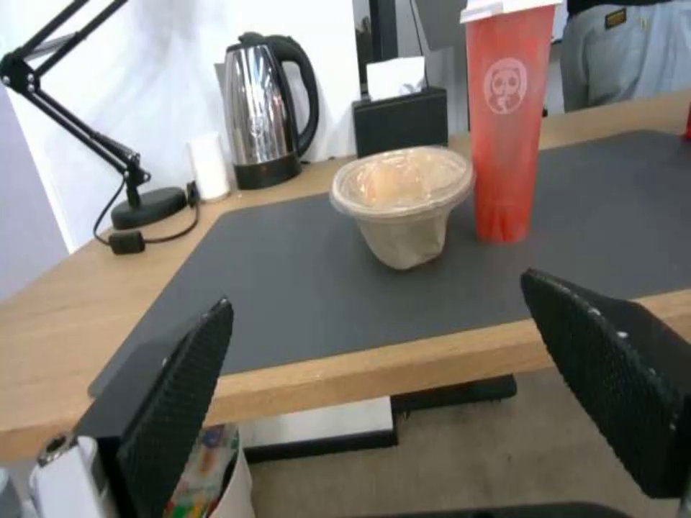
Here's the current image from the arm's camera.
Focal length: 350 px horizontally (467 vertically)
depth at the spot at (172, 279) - 0.456 metres
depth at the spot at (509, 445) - 1.158 metres
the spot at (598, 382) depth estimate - 0.088 metres
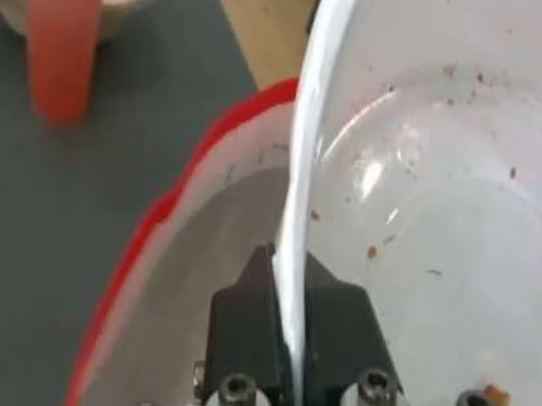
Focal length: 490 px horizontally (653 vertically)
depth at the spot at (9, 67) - 0.514 metres
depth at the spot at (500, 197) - 0.211 metres
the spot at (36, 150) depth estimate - 0.472 metres
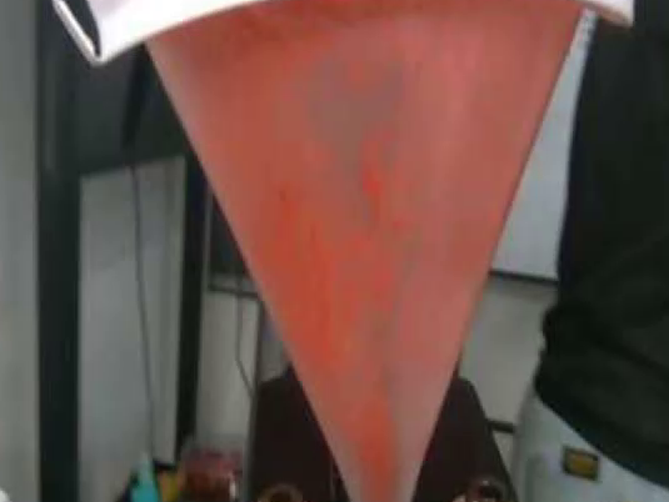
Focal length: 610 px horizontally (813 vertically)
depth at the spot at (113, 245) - 1.040 metres
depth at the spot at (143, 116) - 0.746 metres
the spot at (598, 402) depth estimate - 0.854 metres
